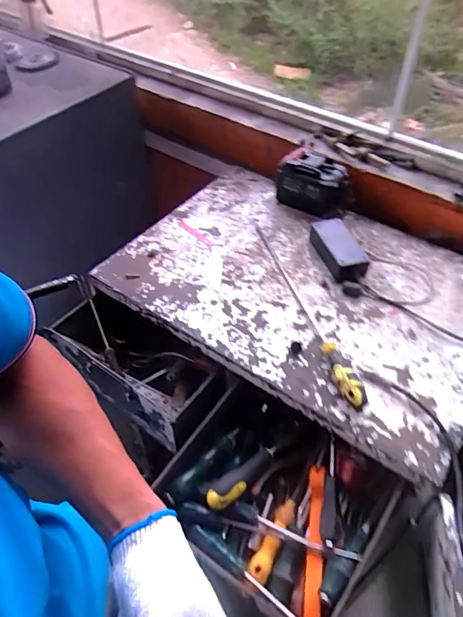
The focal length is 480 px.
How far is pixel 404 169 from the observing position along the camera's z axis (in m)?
0.86

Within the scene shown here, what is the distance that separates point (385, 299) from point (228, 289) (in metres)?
0.24

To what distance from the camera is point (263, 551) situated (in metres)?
0.60

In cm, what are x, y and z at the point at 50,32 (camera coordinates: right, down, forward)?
(-42.0, -64.1, 111.1)

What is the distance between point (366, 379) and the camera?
2.104ft

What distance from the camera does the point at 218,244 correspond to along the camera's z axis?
2.684ft

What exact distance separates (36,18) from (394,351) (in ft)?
3.56

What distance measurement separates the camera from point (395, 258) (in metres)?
0.80

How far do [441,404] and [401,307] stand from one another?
166mm

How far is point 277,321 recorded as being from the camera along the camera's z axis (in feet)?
2.32

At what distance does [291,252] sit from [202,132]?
0.36m

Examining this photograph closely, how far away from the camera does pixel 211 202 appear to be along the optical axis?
0.90 metres

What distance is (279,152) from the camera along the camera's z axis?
2.975 ft

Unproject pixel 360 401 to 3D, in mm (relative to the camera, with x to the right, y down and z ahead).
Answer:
(161, 117, 599)

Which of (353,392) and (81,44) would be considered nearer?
(353,392)

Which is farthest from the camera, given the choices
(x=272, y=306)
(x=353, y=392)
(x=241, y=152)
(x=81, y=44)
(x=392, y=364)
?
(x=81, y=44)

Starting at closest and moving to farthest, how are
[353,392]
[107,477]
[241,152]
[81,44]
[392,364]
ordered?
[107,477], [353,392], [392,364], [241,152], [81,44]

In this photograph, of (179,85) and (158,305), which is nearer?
(158,305)

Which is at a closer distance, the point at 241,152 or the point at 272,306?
the point at 272,306

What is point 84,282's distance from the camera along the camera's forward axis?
0.77m

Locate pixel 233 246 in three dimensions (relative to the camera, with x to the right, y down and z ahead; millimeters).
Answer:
(3, -106, 816)

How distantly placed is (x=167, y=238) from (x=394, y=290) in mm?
385

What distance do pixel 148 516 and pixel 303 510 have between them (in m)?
0.32
